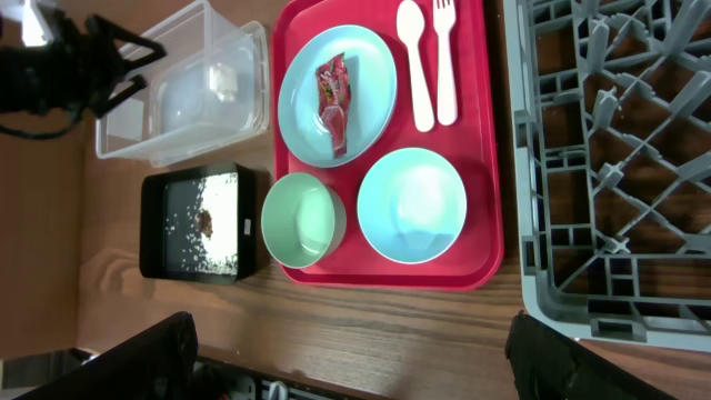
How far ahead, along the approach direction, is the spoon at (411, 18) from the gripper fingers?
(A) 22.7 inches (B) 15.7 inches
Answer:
B
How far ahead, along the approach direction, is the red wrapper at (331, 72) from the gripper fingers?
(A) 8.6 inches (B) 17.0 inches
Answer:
B
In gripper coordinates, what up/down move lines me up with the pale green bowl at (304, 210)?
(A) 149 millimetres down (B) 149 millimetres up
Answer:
A
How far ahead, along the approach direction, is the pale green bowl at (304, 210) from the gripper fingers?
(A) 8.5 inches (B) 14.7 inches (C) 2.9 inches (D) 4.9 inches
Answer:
B
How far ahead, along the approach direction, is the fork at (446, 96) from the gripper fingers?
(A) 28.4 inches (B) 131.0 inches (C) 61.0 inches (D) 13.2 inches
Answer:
D
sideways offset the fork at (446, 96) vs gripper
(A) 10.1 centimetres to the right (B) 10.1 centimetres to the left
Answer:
A
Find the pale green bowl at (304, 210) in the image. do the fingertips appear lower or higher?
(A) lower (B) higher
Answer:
A
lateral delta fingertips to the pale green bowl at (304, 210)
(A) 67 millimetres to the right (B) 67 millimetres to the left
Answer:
B
